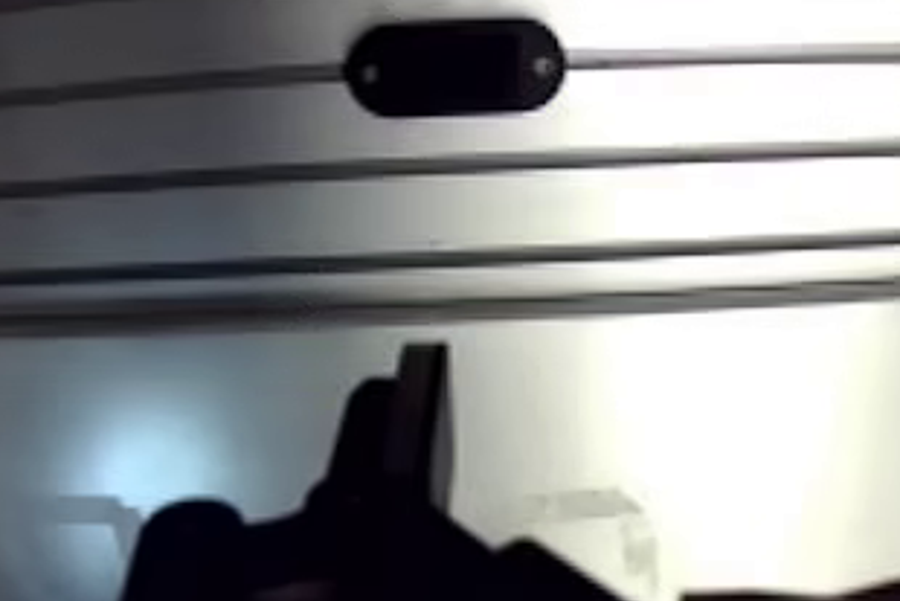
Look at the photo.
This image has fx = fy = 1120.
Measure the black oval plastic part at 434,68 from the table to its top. approx. 22mm
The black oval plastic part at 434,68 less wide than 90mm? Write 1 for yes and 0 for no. 1
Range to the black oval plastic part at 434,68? approx. 516mm
